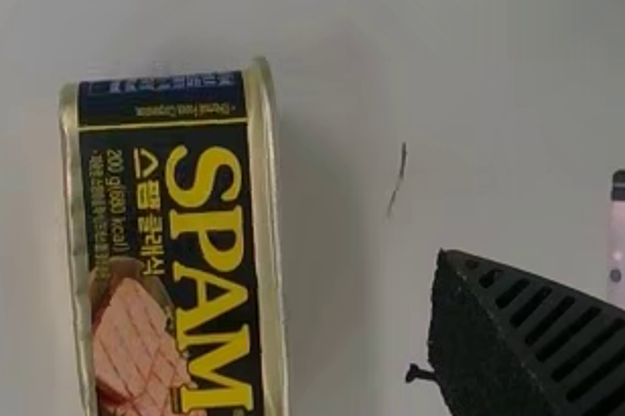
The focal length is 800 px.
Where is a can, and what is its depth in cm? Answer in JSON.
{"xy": [169, 157], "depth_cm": 18.9}
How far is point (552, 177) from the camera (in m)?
0.250
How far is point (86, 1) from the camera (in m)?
0.237
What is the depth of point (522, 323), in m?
0.101
